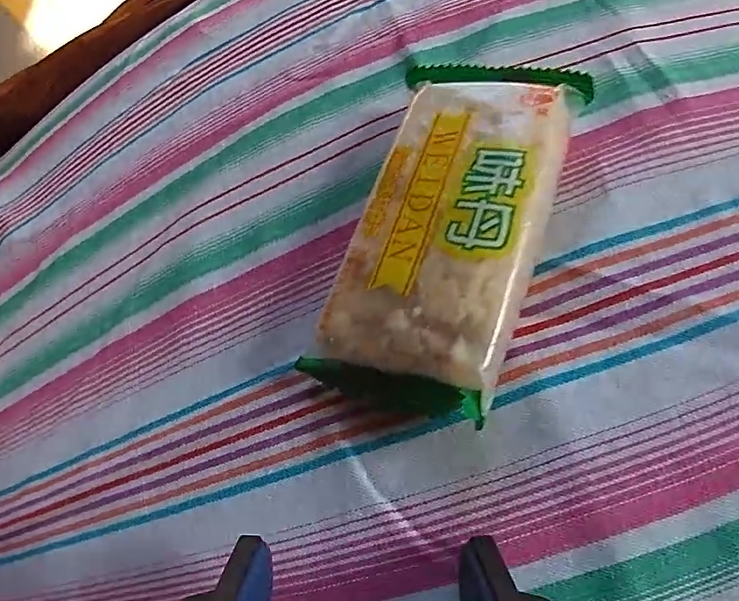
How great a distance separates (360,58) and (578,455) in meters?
0.170

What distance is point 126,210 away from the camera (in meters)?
0.227

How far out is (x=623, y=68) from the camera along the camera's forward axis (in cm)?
16.0

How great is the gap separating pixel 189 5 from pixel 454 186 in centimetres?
25.8

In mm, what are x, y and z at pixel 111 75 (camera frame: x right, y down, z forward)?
(-157, -148, 291)

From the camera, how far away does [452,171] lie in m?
0.147

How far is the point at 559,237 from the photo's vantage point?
0.477 ft

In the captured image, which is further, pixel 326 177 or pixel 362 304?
pixel 326 177

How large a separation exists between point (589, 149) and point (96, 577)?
0.726ft

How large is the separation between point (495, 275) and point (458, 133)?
0.048 metres

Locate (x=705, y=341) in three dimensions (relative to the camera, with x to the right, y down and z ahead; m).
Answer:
(0.086, 0.007, 0.119)

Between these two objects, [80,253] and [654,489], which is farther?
[80,253]

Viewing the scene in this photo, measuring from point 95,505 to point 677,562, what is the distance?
189 millimetres

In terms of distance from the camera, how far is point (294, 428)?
0.499 feet

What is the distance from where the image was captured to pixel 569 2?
0.593ft

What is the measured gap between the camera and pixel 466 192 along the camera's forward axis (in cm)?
14.3

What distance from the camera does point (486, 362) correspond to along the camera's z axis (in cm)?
12.6

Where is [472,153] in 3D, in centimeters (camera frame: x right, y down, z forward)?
(2.9, -4.2, 14.7)

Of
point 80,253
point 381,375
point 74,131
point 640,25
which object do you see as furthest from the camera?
point 74,131

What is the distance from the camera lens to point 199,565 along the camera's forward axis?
145 millimetres

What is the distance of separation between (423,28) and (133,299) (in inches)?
6.27

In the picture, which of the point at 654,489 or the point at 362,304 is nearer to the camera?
the point at 654,489

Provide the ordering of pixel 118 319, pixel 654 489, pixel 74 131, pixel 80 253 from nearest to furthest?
pixel 654 489, pixel 118 319, pixel 80 253, pixel 74 131
